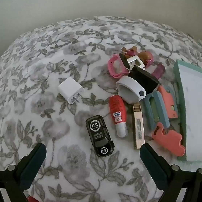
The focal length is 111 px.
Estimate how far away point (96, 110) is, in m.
0.212
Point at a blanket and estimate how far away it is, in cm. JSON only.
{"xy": [38, 96], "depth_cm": 25.2}
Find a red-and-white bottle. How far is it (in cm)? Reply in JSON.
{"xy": [117, 115], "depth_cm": 18.2}
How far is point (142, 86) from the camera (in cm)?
17.7
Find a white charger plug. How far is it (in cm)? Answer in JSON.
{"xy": [70, 91], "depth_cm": 20.9}
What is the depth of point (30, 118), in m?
0.234
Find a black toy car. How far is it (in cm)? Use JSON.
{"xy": [99, 138], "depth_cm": 16.9}
